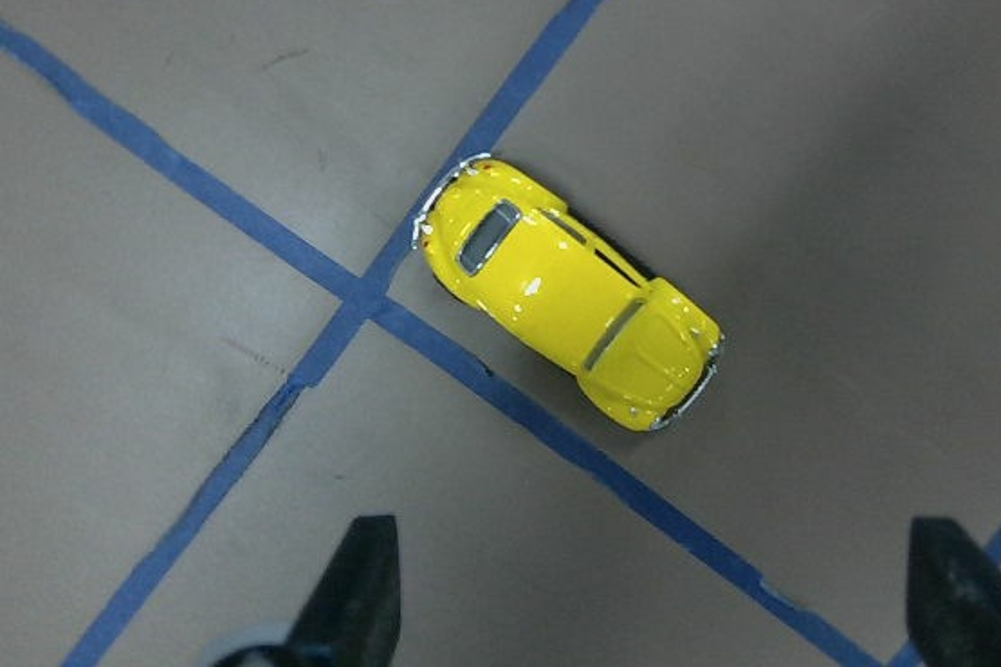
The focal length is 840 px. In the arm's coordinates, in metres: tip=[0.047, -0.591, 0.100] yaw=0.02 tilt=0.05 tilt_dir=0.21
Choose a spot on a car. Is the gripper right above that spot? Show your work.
Car: pixel (576, 314)
Going straight down, the gripper lands at: (612, 399)
Error right in the image ≈ -0.010 m
Error up in the image ≈ 0.026 m
Image right, in the arm's axes = (cos(yaw), sin(yaw)) = (cos(0.02), sin(0.02)) = (1.000, 0.020)
Image up, in the arm's axes = (-sin(yaw), cos(yaw)) = (-0.020, 1.000)
Move = error right * image right + error up * image up = -0.010 * (1.000, 0.020) + 0.026 * (-0.020, 1.000) = (-0.011, 0.026) m
New position = tip + move = (0.047, -0.591) + (-0.011, 0.026) = (0.036, -0.565) m
Distance to move = sqrt((-0.011)^2 + 0.026^2) = 0.028 m
Lined up (within 0.02 m)? 0.028 >= 0.02, so no
